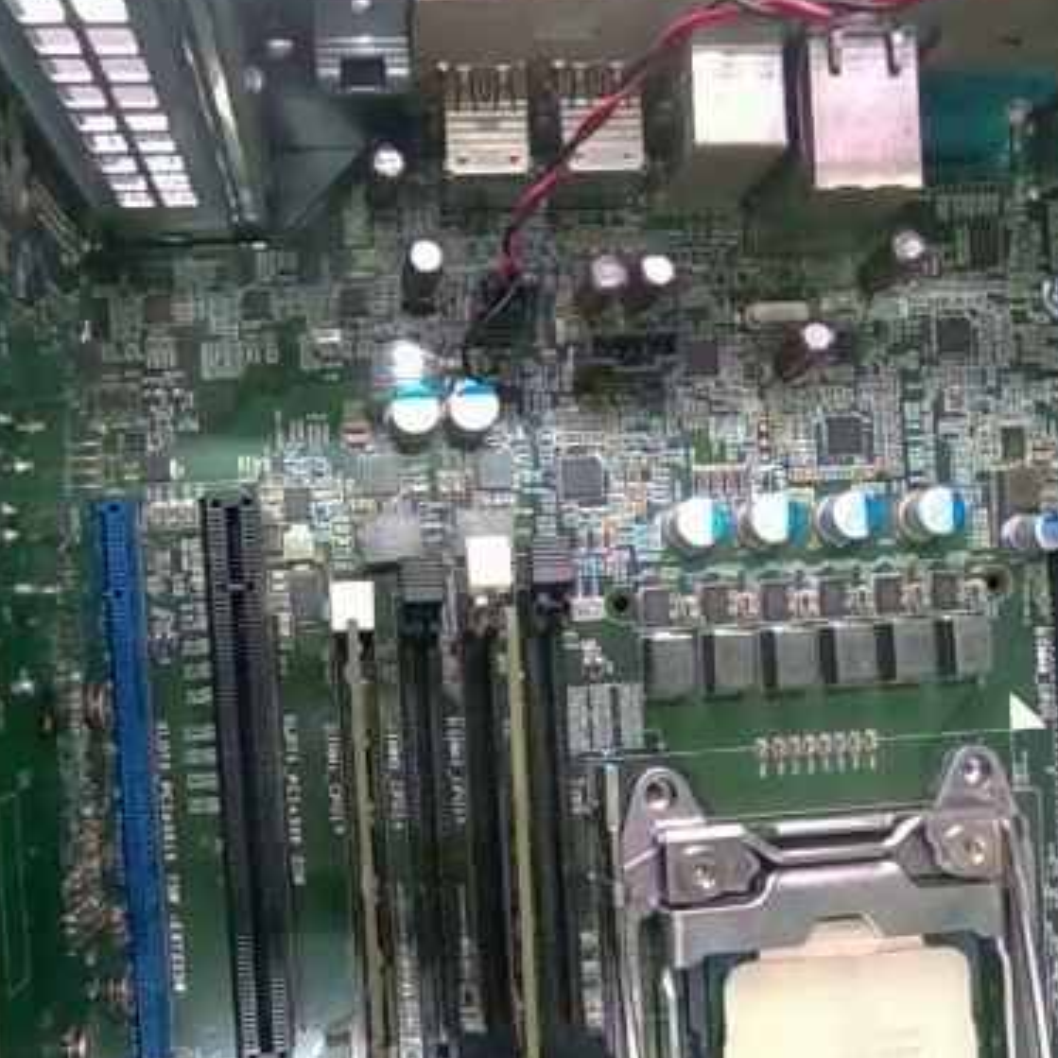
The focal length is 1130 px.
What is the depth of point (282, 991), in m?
0.183
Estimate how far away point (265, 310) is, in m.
0.183
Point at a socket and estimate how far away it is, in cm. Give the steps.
Location: (846, 1005)
Opposite edges: (663, 1009), (1042, 982)
Size in the image = √((1042 − 663)² + (1009 − 982)²) = 380 px
Physical size ≈ 6.7 cm
Distance from the camera = focal length × physical size / size in the image = 1130 × 6.7 / 380 = 19.9 cm
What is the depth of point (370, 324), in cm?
18.5
